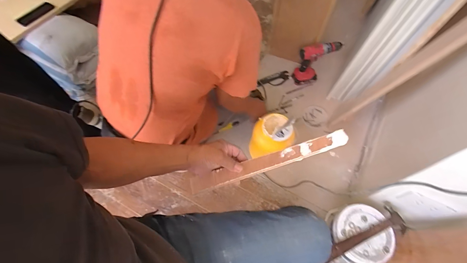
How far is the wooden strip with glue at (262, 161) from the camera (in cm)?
55.1
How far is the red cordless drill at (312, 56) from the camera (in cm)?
117.7
